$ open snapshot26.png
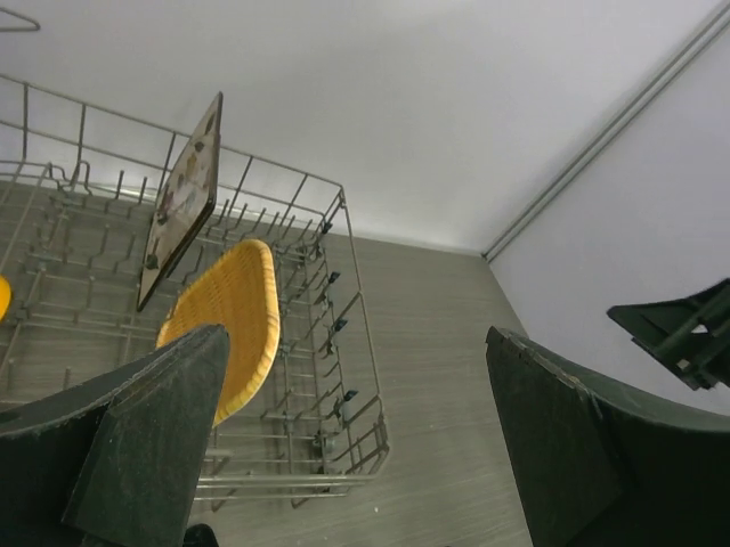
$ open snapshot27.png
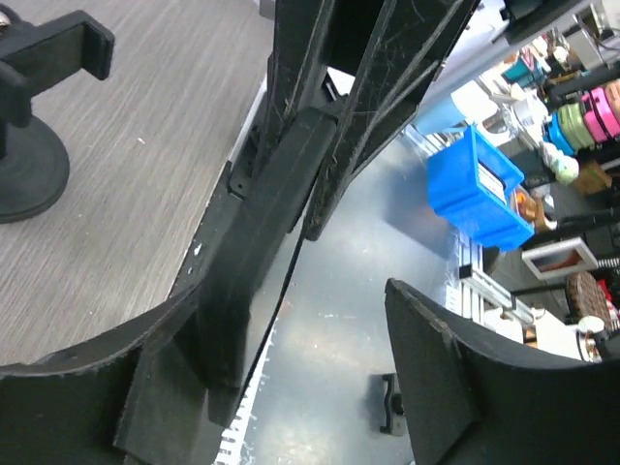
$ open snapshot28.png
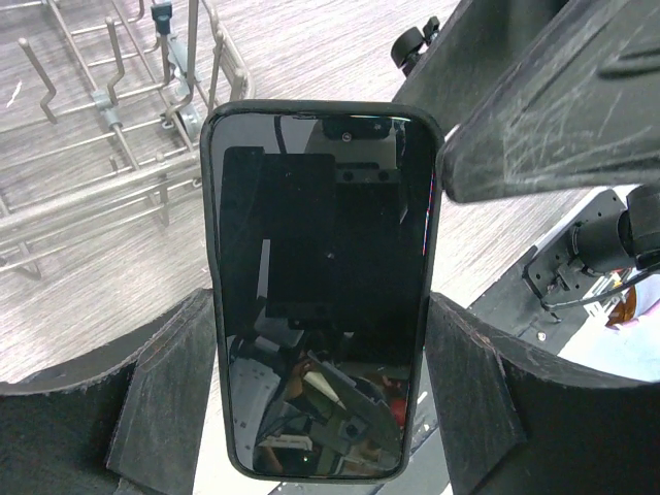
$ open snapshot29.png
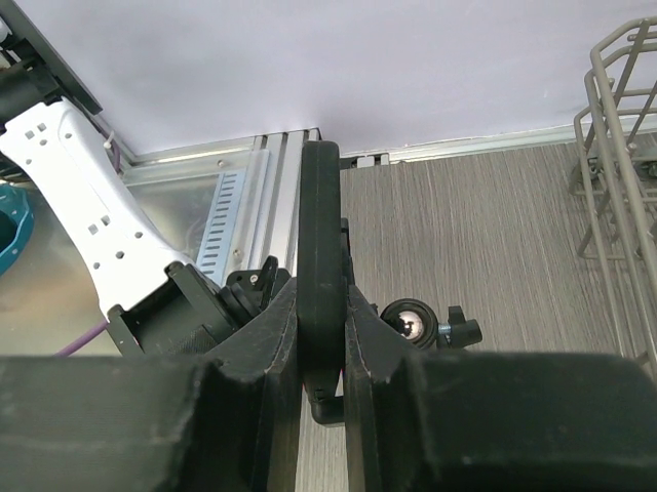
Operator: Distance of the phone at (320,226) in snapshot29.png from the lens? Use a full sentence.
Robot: From where the picture was taken, the phone at (320,226) in snapshot29.png is about 11.6 centimeters away.
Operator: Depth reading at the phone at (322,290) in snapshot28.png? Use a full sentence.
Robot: The phone at (322,290) in snapshot28.png sits 13.7 centimeters from the camera.
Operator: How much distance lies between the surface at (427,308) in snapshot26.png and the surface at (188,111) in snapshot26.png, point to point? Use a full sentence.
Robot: From the surface at (427,308) in snapshot26.png to the surface at (188,111) in snapshot26.png it is 55.0 centimeters.
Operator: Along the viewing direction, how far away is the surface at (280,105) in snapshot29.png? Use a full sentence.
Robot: Along the camera's viewing axis, the surface at (280,105) in snapshot29.png is 50.7 centimeters out.
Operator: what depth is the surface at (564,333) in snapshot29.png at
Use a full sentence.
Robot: The distance between the lens and the surface at (564,333) in snapshot29.png is 32.6 centimeters.
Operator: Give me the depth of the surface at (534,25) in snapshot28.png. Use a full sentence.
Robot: The camera sees the surface at (534,25) in snapshot28.png at a depth of 12.2 centimeters.
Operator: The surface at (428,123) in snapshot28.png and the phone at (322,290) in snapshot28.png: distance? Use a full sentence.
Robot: The estimated distance from the phone at (322,290) in snapshot28.png to the surface at (428,123) in snapshot28.png is 6.3 centimeters.
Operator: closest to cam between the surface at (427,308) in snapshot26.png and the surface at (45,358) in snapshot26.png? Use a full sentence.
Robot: When the surface at (427,308) in snapshot26.png and the surface at (45,358) in snapshot26.png are compared by distance to the camera, the closer is the surface at (45,358) in snapshot26.png.
